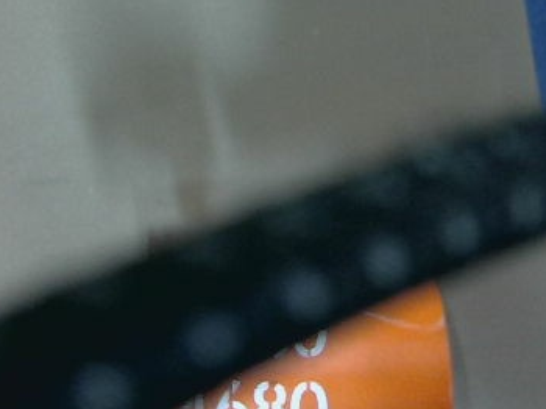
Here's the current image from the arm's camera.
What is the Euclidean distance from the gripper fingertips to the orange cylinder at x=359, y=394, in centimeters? 1.5 centimeters
